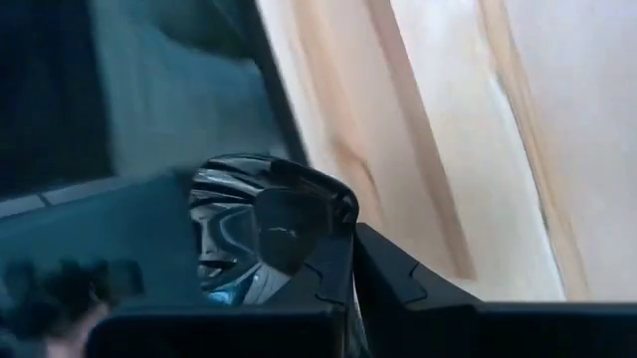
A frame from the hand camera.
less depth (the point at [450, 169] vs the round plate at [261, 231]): round plate at [261, 231]
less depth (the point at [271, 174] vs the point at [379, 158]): point at [271, 174]
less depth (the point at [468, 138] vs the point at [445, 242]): point at [468, 138]
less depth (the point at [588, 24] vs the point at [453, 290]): point at [453, 290]
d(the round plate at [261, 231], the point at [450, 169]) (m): 0.091
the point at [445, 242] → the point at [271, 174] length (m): 0.097
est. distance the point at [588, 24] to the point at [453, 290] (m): 0.104
